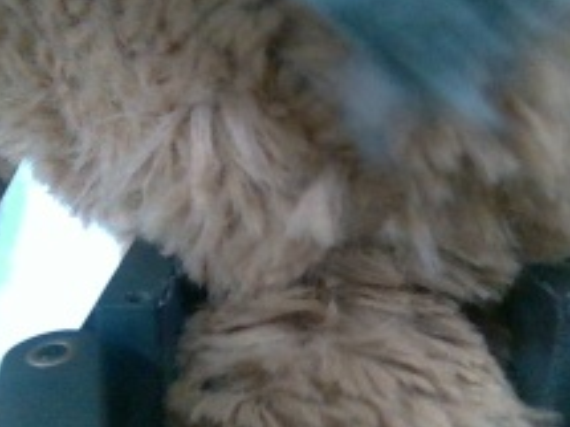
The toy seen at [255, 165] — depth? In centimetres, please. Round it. 8 centimetres.
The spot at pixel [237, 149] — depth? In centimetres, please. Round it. 8 centimetres.
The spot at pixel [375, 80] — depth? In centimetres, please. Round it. 7 centimetres.
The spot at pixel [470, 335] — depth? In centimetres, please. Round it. 7 centimetres.
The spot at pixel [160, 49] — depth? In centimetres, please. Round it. 8 centimetres.
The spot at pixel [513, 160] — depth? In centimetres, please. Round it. 7 centimetres.
